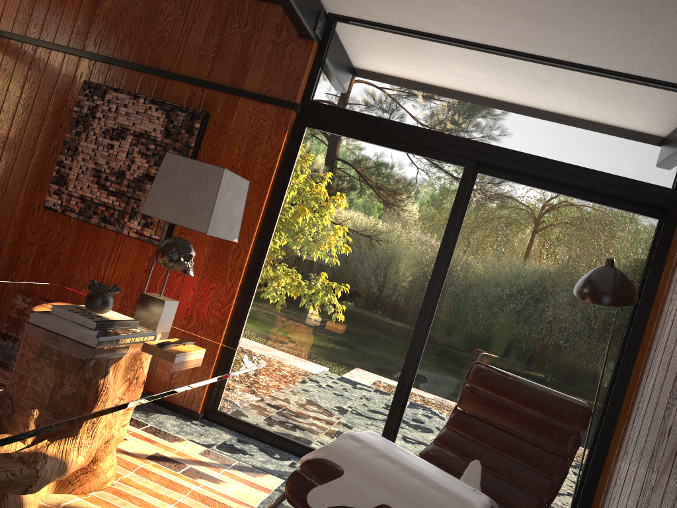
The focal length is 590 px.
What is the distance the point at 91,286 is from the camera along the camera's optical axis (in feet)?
6.94

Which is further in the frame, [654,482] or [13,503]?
[654,482]

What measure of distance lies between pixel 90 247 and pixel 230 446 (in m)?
1.56

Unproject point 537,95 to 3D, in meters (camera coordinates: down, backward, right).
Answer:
(-0.88, -3.27, 1.11)

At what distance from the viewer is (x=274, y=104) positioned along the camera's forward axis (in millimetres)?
3523

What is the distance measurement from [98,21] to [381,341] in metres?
2.78

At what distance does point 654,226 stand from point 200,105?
107 inches

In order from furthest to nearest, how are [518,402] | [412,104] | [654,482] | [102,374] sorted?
[412,104] → [518,402] → [654,482] → [102,374]

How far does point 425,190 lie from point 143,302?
5.58 feet

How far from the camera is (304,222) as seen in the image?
3514 millimetres

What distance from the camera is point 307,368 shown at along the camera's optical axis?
3437 millimetres

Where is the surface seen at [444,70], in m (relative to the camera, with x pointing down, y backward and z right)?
(-1.06, -3.40, 0.62)

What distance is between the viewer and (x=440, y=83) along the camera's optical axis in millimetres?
3402

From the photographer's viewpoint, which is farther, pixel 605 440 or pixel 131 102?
pixel 131 102

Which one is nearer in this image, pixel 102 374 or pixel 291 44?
pixel 102 374

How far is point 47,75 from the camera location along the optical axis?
391cm

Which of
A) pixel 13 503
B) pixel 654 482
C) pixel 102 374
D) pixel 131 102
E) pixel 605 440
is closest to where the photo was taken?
pixel 102 374

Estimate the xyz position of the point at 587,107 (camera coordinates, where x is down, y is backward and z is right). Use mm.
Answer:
(-802, -3210, 1363)

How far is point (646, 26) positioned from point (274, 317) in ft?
7.96

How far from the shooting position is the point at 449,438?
270 cm

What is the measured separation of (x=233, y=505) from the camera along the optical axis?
8.23 ft

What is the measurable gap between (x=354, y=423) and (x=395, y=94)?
1.92m

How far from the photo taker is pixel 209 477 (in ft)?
8.99
